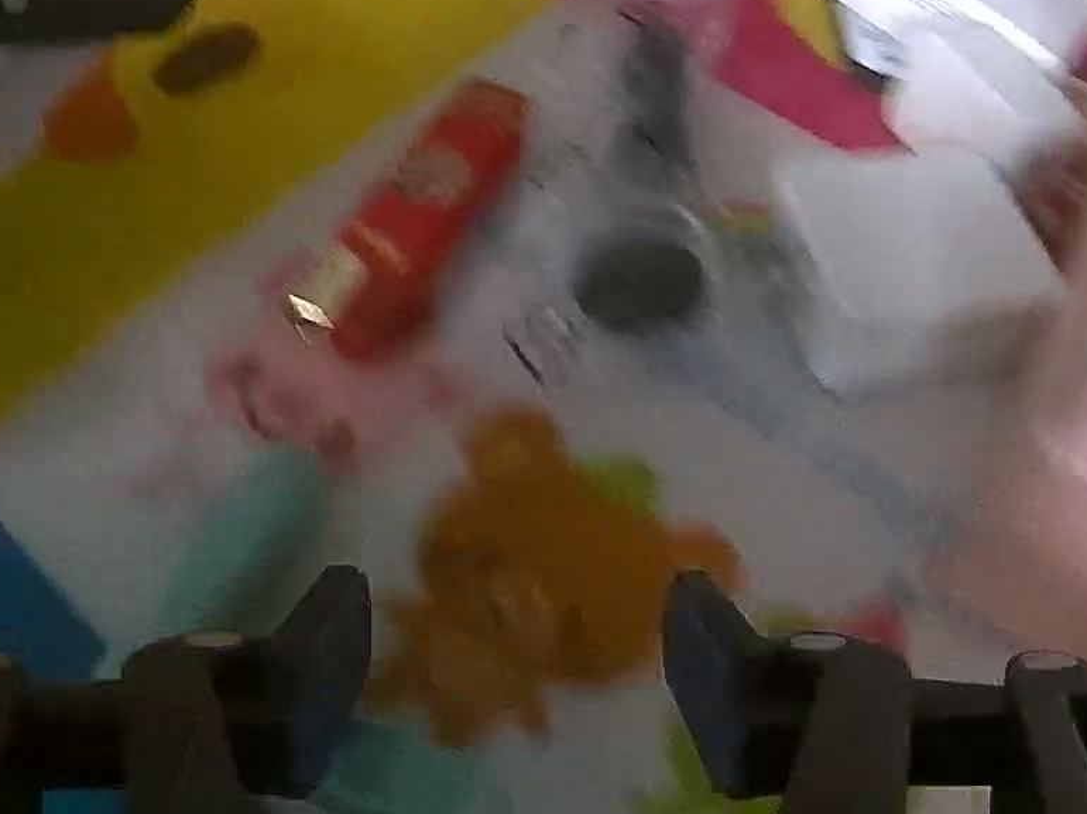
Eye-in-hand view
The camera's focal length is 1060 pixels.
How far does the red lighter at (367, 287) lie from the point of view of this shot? Depth: 21.1 cm.
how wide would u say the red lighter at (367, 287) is Something like 2.1 cm.
